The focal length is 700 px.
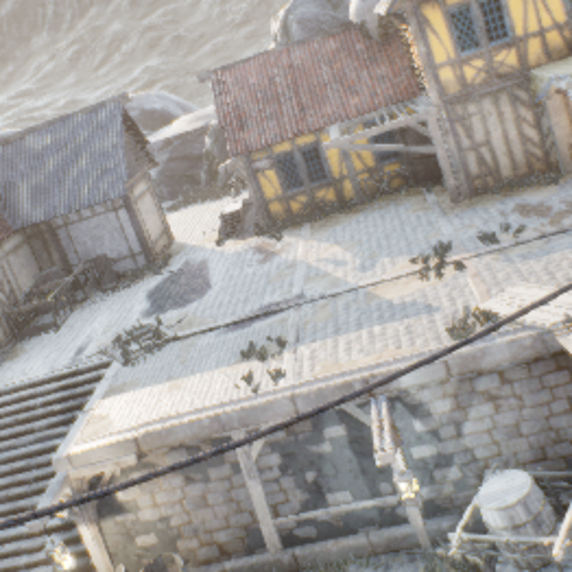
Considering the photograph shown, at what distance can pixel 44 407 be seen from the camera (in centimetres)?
1807

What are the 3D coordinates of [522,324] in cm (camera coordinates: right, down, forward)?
(424, 58, 1314)

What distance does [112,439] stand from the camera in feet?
46.2

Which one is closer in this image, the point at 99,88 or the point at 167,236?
the point at 167,236

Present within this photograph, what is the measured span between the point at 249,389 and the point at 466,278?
5.35 meters

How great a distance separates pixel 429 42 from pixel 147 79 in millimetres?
56248

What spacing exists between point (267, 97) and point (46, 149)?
8.25 m

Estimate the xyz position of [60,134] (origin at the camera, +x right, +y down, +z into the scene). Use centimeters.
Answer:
(-828, -561, 2448)

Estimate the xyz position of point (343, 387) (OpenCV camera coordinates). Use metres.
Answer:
(1.01, 1.75, 13.22)

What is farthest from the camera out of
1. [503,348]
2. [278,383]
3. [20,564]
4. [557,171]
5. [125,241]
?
[125,241]

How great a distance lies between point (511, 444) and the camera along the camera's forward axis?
1335 centimetres

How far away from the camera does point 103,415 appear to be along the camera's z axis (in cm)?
1532

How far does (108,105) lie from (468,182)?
505 inches

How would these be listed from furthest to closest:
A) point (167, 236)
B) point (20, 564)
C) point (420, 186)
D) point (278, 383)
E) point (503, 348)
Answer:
point (167, 236) > point (420, 186) > point (20, 564) > point (278, 383) > point (503, 348)

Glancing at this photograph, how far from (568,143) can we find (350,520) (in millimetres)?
12216

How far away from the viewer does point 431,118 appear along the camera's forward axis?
64.7 ft

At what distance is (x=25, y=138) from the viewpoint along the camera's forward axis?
2492 centimetres

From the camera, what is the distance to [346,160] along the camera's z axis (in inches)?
908

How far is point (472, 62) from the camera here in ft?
62.5

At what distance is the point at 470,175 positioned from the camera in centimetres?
2030

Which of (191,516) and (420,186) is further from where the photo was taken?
(420,186)

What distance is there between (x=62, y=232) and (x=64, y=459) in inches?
488

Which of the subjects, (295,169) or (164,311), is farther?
(295,169)
